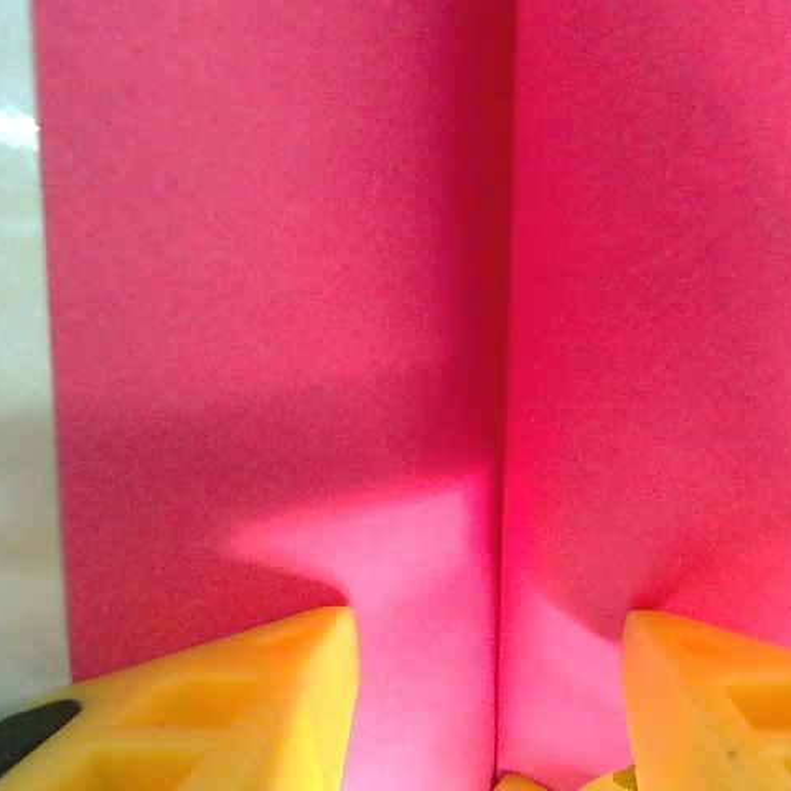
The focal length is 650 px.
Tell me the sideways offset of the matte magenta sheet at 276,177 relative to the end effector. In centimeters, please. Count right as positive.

-2.0

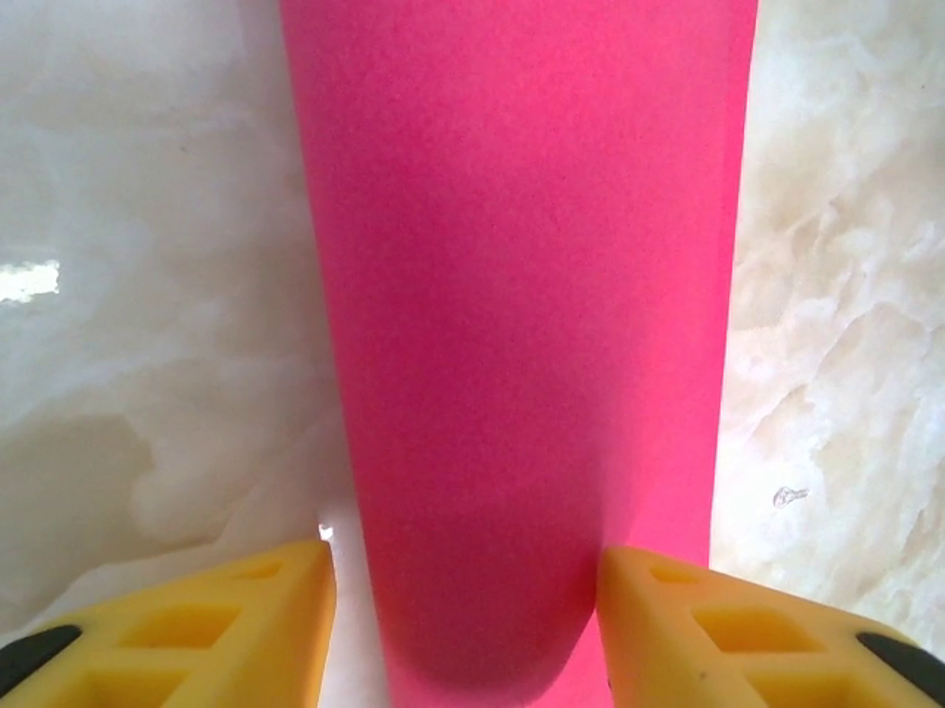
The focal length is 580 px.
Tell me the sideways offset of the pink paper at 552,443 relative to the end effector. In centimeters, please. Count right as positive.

+1.3

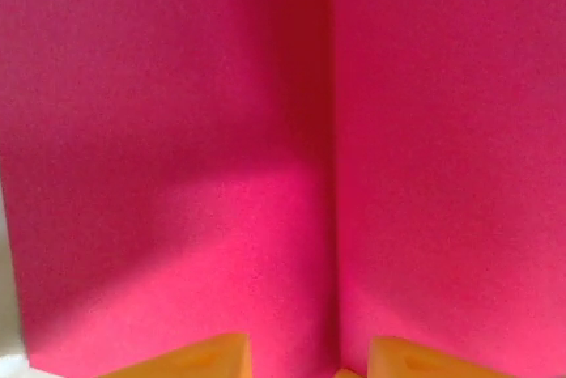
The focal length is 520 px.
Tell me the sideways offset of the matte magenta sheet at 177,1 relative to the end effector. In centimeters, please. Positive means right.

-2.3

